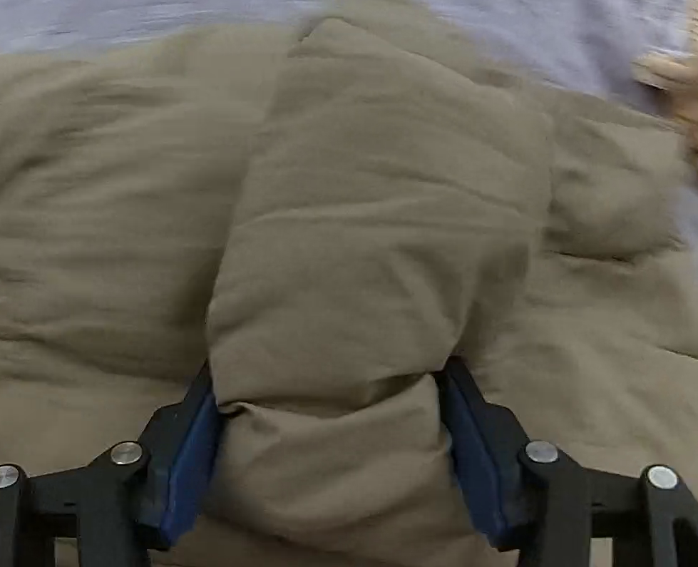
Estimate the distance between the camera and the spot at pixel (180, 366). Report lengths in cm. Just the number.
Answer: 12.4
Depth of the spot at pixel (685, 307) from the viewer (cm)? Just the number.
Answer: 20.8
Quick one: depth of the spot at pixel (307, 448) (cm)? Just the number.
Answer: 8.8
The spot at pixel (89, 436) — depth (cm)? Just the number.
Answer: 10.1
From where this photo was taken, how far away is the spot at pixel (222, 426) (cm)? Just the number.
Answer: 9.6
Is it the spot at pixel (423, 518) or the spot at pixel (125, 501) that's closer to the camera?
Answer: spot at pixel (125, 501)
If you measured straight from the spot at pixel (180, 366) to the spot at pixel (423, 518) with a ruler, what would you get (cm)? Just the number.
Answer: 8.1
